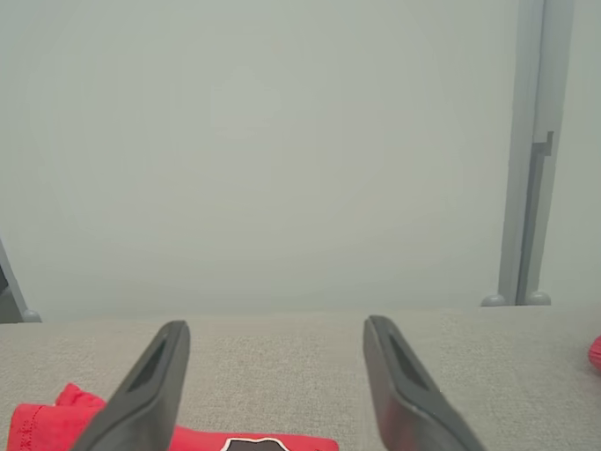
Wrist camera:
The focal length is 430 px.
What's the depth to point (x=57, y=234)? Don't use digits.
Eighty-three centimetres
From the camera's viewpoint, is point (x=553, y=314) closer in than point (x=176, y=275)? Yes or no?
Yes
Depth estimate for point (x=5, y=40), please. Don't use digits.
Seventy-four centimetres
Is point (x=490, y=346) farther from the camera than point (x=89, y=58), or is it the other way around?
Point (x=89, y=58)
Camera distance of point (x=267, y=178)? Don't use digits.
Seventy-five centimetres
